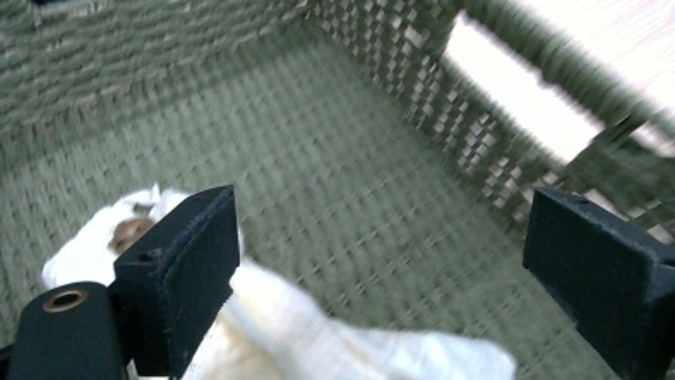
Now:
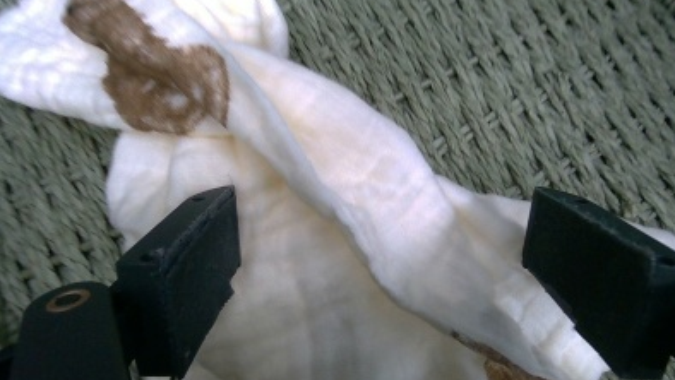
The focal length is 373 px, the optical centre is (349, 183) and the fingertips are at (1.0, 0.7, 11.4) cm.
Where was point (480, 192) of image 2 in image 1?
[371, 328]
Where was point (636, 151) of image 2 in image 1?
[465, 289]
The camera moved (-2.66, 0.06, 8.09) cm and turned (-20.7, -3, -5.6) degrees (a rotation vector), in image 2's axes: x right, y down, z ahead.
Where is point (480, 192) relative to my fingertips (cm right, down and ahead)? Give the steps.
In image 1: (371, 328)
Lens distortion: small
Without the rotation = (371, 328) rotated by (20.7, 3, 5.6) degrees = (382, 189)
Disparity in x = 382 - 480 = -98 px
Pixels from centre = 382 - 349 = 33 px
Depth = (focal length · move right - pixels from centre · move ahead) / disparity = (373 · (-2.66) - 33 · 8.09) / (-98) = (-992.18 - 266.97) / (-98) = -1259.15 / (-98) = 12.8 cm
Right of the camera = (x - centre x) · depth / focal length = (480 - 349) · 12.8 / 373 = 4.5 cm
Down from the camera = (y - centre y) · depth / focal length = (192 - 183) · 12.8 / 373 = 0.3 cm
Offset = (right, down, depth) - fingertips = (4.5, 0.3, 12.8) - (1.0, 0.7, 11.4) = (3.5, -0.4, 1.4) cm
Between the fingers? no
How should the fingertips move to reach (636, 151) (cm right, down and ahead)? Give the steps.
In image 1: (465, 289)
Lens distortion: small
Without the rotation = (465, 289) rotated by (20.7, 3, 5.6) degrees = (478, 164)
Disparity in x = 478 - 636 = -158 px
Pixels from centre = 478 - 349 = 129 px
Depth = (focal length · move right - pixels from centre · move ahead) / disparity = (373 · (-2.66) - 129 · 8.09) / (-158) = (-992.18 - 1043.61) / (-158) = -2035.79 / (-158) = 12.9 cm
Right of the camera ≈ 10.1 cm
Down from the camera ≈ -1.1 cm
Offset = (right, down, depth) - fingertips = (10.1, -1.1, 12.9) - (1.0, 0.7, 11.4) = (9.1, -1.8, 1.5) cm
Between the fingers? no
